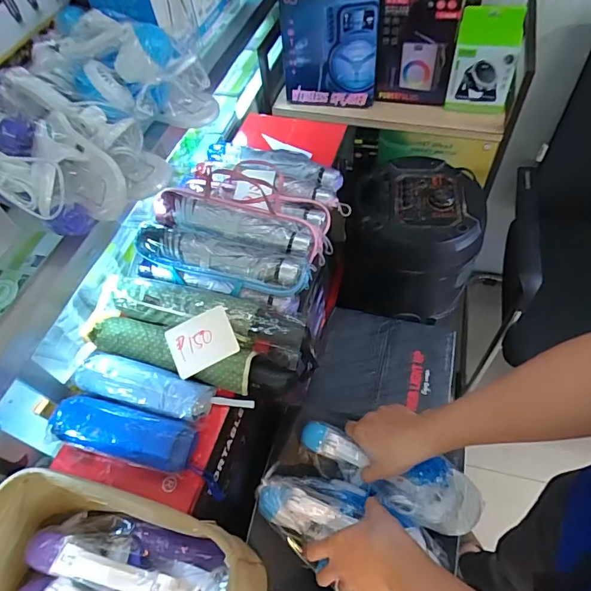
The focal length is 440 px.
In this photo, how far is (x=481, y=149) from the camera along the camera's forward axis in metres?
1.13

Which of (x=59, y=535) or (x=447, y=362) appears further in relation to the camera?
(x=447, y=362)

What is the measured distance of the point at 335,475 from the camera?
2.163 feet

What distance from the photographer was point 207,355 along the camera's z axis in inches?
21.83

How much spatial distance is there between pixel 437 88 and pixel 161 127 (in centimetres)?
56.2

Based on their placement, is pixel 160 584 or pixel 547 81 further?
pixel 547 81

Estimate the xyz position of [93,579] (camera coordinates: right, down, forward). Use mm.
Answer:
(-222, 313, 481)

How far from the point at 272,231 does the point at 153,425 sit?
0.30 m

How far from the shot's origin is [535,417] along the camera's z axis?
0.44 m

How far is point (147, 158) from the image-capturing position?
1.974ft

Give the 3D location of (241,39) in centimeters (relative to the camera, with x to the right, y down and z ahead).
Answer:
(-14.7, -70.3, 120.3)

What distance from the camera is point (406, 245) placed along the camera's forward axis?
80.2cm

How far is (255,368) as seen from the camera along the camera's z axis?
568 millimetres

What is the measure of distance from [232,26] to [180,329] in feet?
3.12

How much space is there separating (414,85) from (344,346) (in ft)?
1.82

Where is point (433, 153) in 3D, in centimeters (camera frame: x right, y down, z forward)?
(37.3, -38.3, 118.0)

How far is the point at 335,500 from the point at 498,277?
1310 mm

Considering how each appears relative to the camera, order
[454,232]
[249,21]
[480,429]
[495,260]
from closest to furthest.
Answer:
[480,429] < [454,232] < [249,21] < [495,260]

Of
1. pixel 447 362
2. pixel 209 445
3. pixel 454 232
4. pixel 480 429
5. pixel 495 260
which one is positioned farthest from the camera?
pixel 495 260

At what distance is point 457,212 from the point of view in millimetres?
836

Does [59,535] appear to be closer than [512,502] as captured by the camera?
Yes

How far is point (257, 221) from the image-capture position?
63.1 cm

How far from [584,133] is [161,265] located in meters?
1.02
